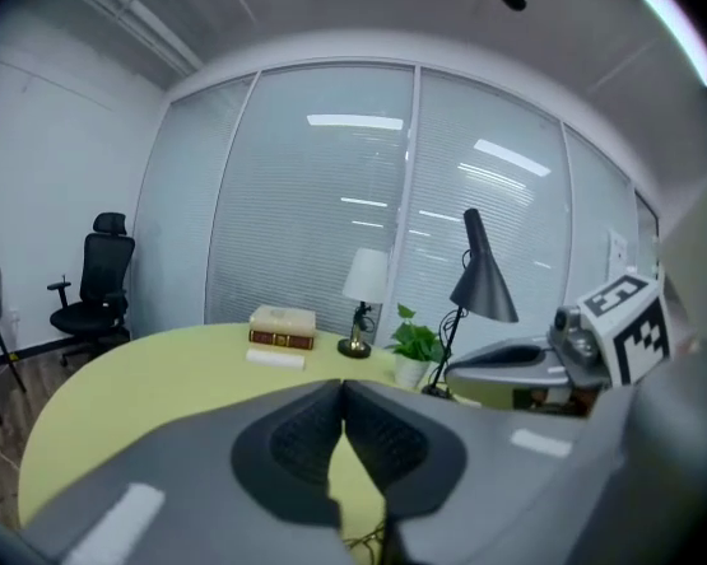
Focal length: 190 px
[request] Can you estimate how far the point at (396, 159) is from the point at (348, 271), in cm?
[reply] roughly 63.4cm
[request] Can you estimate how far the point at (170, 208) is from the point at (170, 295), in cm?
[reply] roughly 67.6cm
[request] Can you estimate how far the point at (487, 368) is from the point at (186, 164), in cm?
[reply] roughly 185.5cm
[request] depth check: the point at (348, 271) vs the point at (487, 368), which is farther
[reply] The point at (348, 271) lies farther out.
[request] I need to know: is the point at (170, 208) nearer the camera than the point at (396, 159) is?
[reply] Nope.
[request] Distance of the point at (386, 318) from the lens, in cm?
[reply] Estimated at 93.5cm.
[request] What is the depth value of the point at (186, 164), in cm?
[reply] 99.2cm, roughly.
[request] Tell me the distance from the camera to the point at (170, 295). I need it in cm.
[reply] About 107.4cm from the camera.
